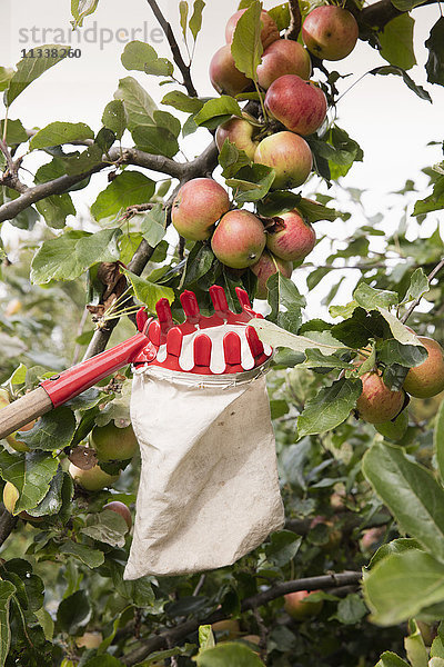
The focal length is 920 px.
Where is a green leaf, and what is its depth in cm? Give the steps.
Pixel: (73, 255)
Edge pixels: (31, 270), (121, 232)
Span in the image = √((121 − 31)² + (270 − 232)²) = 98 px
Physical span ≈ 11.0 cm
Depth = focal length × physical span / span in the image = 920 × 11.0 / 98 = 103.3 cm
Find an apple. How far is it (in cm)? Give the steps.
Pixel: (199, 208)
Edge pixels: (183, 237), (214, 180)
Span in the image = √((214 − 183)² + (237 − 180)²) = 65 px
Physical span ≈ 7.1 cm
Depth = focal length × physical span / span in the image = 920 × 7.1 / 65 = 100.5 cm
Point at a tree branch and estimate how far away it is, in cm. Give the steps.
Pixel: (245, 605)
Edge pixels: (121, 658), (361, 574)
Span in the image = √((361 − 121)² + (658 − 574)²) = 254 px
Physical span ≈ 36.7 cm
Depth = focal length × physical span / span in the image = 920 × 36.7 / 254 = 132.9 cm
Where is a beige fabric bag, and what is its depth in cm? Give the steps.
Pixel: (202, 471)
Edge pixels: (193, 571), (209, 376)
Span in the image = √((209 − 193)² + (571 − 376)²) = 196 px
Physical span ≈ 20.2 cm
Depth = focal length × physical span / span in the image = 920 × 20.2 / 196 = 94.8 cm
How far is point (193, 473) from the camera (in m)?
0.948
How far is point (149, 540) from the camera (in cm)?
93.4
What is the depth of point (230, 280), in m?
1.055
